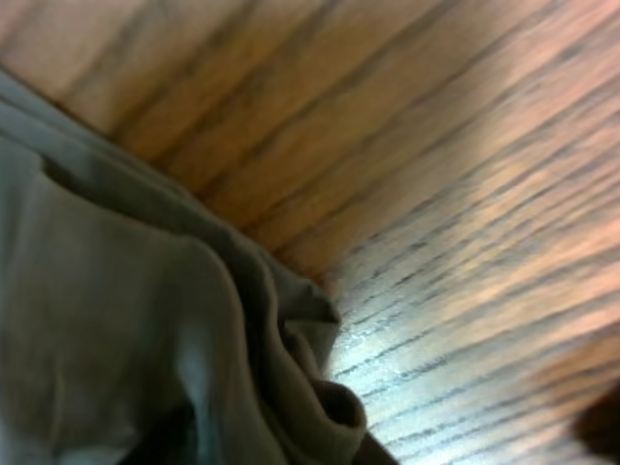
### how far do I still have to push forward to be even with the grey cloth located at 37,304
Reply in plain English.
Counting only the direction the gripper points, the grey cloth located at 37,304 is ahead of the jaw tips by 0.8 cm.

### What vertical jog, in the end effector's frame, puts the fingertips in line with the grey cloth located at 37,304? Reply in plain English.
The gripper's vertical error to the grey cloth located at 37,304, expressed in its own frame, is 2.5 cm up.

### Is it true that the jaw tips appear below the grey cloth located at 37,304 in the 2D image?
Yes.

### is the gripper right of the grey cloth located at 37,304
Yes.

